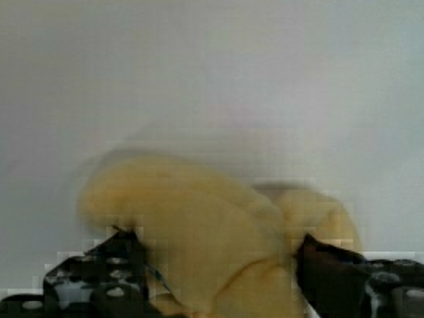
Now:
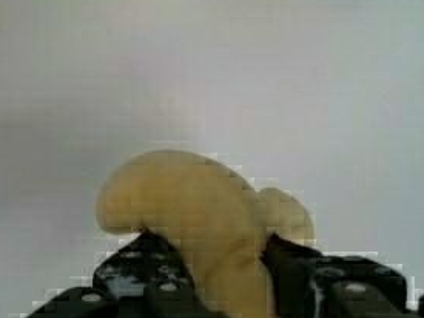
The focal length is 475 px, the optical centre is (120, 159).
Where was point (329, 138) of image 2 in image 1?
[380, 59]
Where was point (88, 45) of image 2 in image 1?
out of view
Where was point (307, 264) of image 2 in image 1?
on the gripper
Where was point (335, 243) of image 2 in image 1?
[384, 233]
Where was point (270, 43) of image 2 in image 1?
out of view
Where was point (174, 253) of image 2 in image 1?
on the gripper
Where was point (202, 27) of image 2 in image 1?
out of view
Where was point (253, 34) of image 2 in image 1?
out of view
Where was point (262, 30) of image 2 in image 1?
out of view
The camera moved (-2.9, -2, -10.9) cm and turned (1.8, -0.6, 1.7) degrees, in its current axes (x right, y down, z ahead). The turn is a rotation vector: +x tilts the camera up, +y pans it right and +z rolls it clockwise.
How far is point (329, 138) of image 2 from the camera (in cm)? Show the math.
Same point in image 1: (380, 59)
Lens distortion: small
Without the rotation = (380, 59) rotated by (-1.8, 0.6, -1.7) degrees = (382, 66)
Disparity in y = 66 - 138 = -72 px
Pixels from centre = 66 - 159 = -93 px
Depth = (focal length * move down - pixels from centre * move ahead) / disparity = (475 * (-2) - (-93) * (-10.9)) / (-72) = (-950 - 1013.7) / (-72) = -1963.7 / (-72) = 27.3 cm
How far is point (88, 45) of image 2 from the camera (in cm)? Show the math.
Same point in image 1: out of view, so can't triangulate
Depth ~ 27.8 cm
